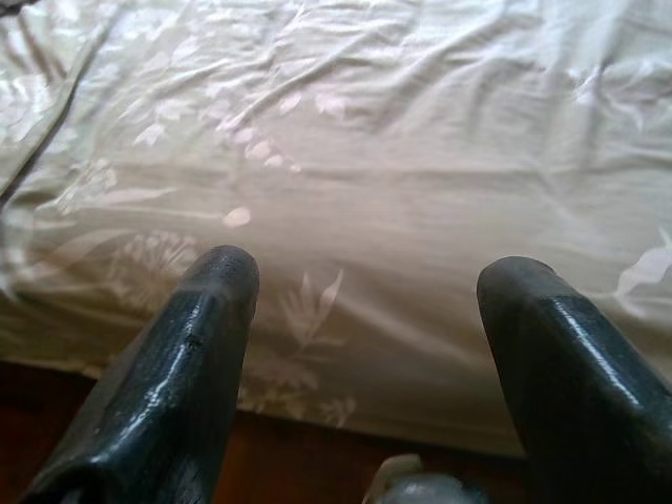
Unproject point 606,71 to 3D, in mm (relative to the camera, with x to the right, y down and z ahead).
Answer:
(269, -179, 412)

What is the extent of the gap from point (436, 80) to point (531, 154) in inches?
4.95

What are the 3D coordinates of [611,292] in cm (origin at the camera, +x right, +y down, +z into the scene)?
(19.5, 2.8, 29.4)

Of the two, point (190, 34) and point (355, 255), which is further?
point (190, 34)

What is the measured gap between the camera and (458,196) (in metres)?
0.345

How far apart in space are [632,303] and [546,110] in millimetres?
197

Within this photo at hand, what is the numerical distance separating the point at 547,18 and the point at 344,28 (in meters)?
0.231

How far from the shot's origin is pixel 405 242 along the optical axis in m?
0.327

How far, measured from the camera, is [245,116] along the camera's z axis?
40.9 centimetres

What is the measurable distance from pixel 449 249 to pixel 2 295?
37.7 cm

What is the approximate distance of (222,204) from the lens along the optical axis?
0.355 meters

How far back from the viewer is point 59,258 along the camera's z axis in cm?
35.3

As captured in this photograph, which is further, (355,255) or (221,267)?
(355,255)

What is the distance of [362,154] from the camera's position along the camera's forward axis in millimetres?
374

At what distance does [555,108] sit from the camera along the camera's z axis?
39.1cm

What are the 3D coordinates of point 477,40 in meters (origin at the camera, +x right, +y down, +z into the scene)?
(0.154, -0.230, 0.454)

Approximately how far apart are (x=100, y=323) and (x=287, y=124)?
0.822 feet

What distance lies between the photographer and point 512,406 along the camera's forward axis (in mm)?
87

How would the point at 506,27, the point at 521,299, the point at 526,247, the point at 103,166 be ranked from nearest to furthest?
the point at 521,299
the point at 526,247
the point at 103,166
the point at 506,27

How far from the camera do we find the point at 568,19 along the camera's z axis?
46.9 centimetres

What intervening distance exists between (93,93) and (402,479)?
1.522 feet

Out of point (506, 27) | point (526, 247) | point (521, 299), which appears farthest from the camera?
point (506, 27)

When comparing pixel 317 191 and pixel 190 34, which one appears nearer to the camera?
pixel 317 191
